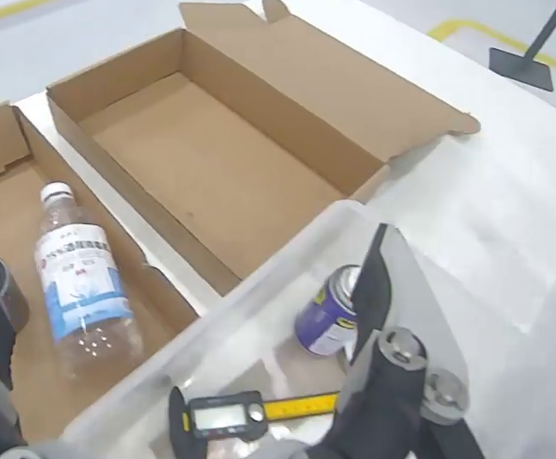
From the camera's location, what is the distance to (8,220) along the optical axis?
371 mm

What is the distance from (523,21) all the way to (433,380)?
3.299 meters

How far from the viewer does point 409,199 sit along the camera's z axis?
534 millimetres

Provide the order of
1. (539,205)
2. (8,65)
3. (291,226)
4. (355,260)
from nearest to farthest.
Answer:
(355,260)
(291,226)
(539,205)
(8,65)

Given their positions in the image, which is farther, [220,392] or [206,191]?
[206,191]

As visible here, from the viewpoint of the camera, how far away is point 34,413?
11.60 inches

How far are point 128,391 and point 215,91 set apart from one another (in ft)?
1.368

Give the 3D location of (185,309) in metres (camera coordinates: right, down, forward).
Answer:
(-0.072, 0.063, 0.323)

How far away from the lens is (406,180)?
551 millimetres

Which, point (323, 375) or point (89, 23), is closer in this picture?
point (323, 375)

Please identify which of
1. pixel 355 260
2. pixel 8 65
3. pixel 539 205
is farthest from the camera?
pixel 8 65

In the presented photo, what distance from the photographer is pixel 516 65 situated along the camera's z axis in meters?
2.358

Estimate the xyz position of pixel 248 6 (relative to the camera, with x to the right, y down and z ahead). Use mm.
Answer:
(-44, -377, 682)

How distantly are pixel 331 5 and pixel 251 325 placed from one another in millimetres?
634

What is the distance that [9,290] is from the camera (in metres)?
0.282

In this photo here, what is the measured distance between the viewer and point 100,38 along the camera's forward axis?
1.858 m

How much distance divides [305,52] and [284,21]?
109mm

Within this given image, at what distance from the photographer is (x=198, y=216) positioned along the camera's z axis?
440 mm

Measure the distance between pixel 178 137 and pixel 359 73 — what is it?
313mm

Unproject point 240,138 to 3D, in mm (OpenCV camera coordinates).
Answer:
(-46, -113, 519)

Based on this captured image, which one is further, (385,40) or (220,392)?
(385,40)

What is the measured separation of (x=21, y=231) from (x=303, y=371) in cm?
30.1

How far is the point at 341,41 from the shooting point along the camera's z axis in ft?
2.307
